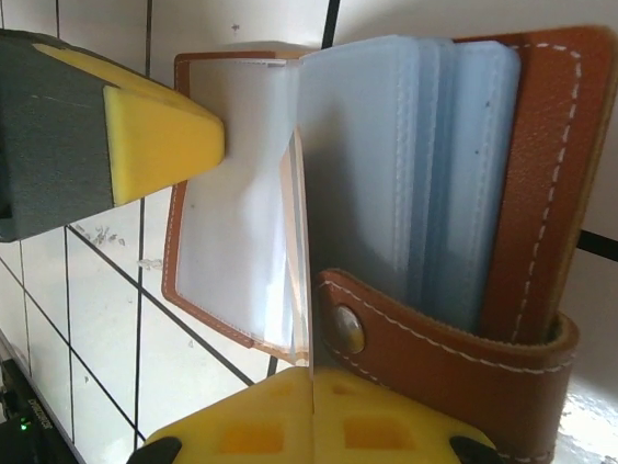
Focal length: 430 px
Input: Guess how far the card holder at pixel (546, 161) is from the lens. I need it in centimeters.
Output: approximately 7.0 centimeters
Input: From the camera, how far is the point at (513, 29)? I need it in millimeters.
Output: approximately 92 millimeters
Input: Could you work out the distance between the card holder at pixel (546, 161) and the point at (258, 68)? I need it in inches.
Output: approximately 3.7 inches
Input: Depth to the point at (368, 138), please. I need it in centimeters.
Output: approximately 9.0 centimeters
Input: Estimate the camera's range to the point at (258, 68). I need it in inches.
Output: approximately 5.4 inches
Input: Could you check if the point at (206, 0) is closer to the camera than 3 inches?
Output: nope
